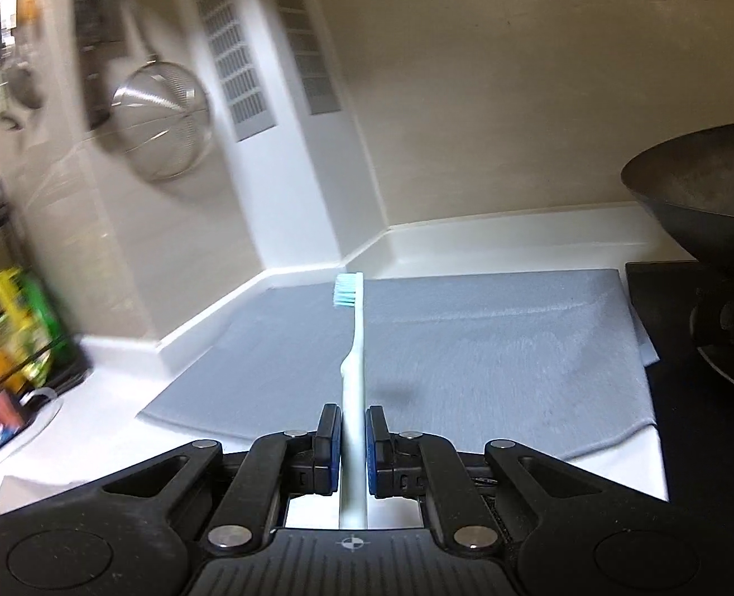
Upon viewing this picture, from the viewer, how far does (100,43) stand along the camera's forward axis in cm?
36.5

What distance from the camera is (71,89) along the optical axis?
0.355 m

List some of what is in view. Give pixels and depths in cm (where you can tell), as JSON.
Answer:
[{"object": "pale toothbrush", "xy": [356, 357]}, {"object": "dark wok", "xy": [721, 184]}, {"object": "strainer", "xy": [161, 129], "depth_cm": 44.2}, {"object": "black stove", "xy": [694, 447], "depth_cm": 19.5}]

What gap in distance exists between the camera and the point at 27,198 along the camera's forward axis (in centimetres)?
51.0

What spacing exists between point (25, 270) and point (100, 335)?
216mm

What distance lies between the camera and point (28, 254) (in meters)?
0.584

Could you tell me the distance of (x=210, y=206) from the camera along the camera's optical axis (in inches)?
21.59

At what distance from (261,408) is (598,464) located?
0.981ft

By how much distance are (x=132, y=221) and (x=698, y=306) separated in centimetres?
63.3

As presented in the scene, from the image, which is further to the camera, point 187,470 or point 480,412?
point 480,412

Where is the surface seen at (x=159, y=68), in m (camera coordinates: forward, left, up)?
(0.421, 0.259, 0.294)

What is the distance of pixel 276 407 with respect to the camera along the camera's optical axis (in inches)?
14.96

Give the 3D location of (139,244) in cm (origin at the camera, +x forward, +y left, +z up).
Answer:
(45.7, 28.1, 6.9)

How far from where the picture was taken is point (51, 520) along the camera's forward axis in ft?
0.152

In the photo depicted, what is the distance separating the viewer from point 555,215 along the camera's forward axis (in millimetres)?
536

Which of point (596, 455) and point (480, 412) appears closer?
point (596, 455)

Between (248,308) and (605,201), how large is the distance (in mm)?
528

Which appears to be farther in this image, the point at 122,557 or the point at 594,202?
the point at 594,202
